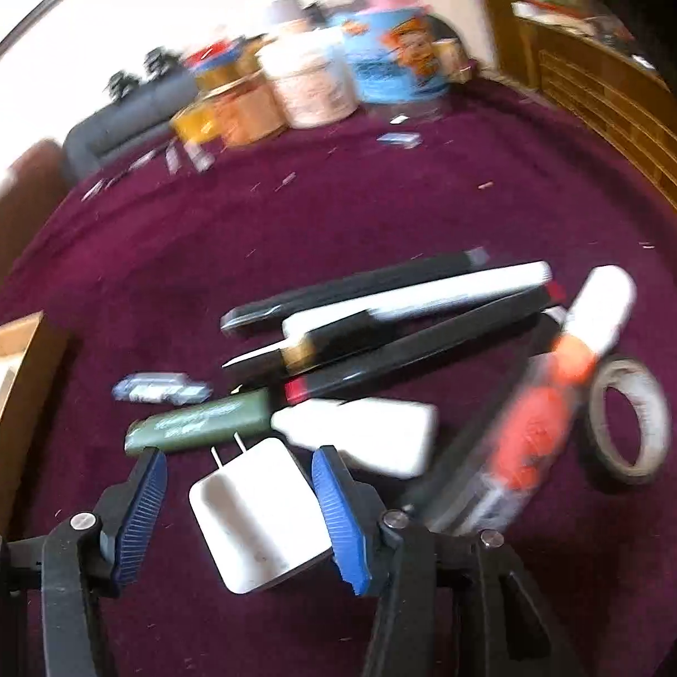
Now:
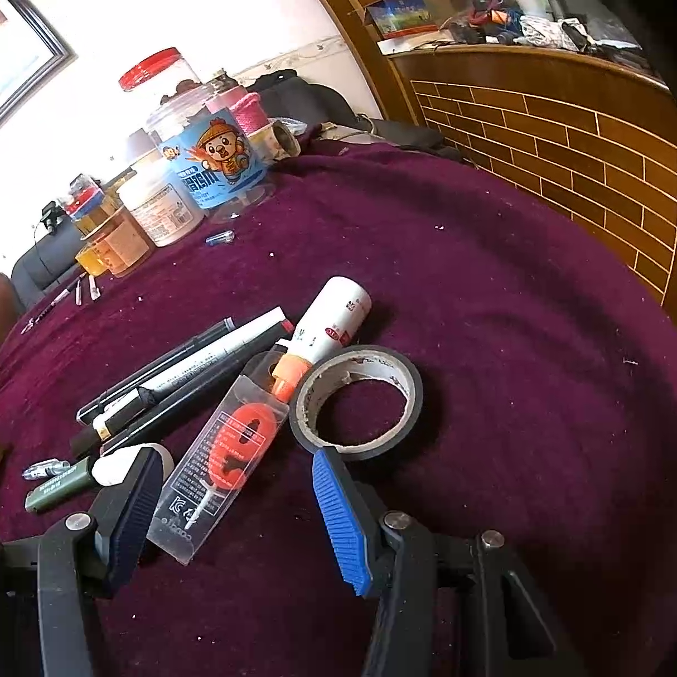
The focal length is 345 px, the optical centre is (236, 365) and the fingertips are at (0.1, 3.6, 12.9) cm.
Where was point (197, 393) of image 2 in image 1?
[455, 343]
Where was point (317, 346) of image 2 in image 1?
[604, 340]
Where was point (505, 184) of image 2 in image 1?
out of view
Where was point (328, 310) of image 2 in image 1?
[609, 301]
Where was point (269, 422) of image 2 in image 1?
[564, 418]
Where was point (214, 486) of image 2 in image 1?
[504, 484]
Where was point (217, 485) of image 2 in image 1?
[508, 483]
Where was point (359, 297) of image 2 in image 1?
[632, 296]
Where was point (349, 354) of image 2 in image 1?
[625, 362]
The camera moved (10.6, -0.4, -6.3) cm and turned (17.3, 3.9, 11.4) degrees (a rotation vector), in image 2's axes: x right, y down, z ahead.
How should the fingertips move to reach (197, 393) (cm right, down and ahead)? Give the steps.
In image 1: (455, 343)
Lens distortion: too large to triangulate
Depth by eye ≈ 19.5 cm
Right of the camera = (x − centre x) × depth / focal length = (197 − 236) × 19.5 / 345 = -2.2 cm
Down from the camera = (y − centre y) × depth / focal length = (393 − 365) × 19.5 / 345 = 1.6 cm
Offset = (right, down, depth) − fingertips = (-2.2, 1.6, 19.5) − (0.1, 3.6, 12.9) = (-2.3, -2.0, 6.6) cm
Between the fingers? no
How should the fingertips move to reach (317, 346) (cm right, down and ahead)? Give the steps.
In image 1: (604, 340)
Lens distortion: too large to triangulate
Depth by eye ≈ 16.0 cm
Right of the camera = (x − centre x) × depth / focal length = (317 − 236) × 16.0 / 345 = 3.8 cm
Down from the camera = (y − centre y) × depth / focal length = (346 − 365) × 16.0 / 345 = -0.9 cm
Offset = (right, down, depth) − fingertips = (3.8, -0.9, 16.0) − (0.1, 3.6, 12.9) = (3.7, -4.5, 3.1) cm
Between the fingers? no
